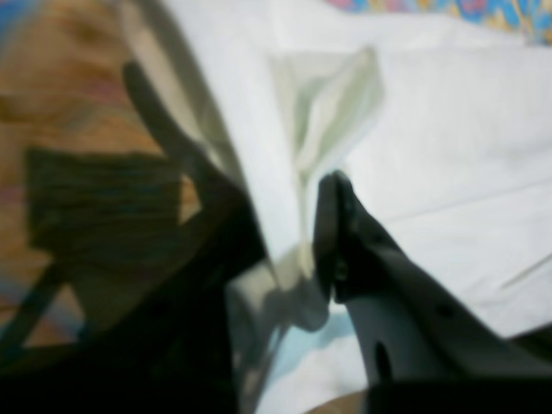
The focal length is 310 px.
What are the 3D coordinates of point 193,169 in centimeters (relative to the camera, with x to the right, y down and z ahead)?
(-2.7, -1.3, 11.0)

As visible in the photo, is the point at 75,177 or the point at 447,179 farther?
the point at 447,179

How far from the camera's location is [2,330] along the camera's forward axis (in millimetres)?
113

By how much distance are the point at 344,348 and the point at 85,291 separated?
0.103m

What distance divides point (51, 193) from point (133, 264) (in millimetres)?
34

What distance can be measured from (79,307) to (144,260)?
27 mm

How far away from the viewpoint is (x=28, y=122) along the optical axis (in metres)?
0.100

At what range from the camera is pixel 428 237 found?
141 millimetres

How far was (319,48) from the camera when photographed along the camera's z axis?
11.2cm

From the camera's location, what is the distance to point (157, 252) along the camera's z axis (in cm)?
11.8

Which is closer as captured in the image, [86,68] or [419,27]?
[86,68]

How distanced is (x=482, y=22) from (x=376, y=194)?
0.096 meters

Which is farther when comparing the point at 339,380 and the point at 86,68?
the point at 339,380

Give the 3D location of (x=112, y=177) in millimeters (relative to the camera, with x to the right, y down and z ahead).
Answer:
(-53, -9, 109)

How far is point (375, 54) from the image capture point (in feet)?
0.382

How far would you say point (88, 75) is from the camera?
0.329 ft

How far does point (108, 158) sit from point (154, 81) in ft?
0.096

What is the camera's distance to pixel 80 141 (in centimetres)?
10.4

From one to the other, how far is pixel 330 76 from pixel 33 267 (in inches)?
4.73

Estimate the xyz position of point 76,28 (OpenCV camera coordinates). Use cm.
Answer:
(-5.7, -5.1, 9.6)

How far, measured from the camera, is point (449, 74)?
12.6 centimetres
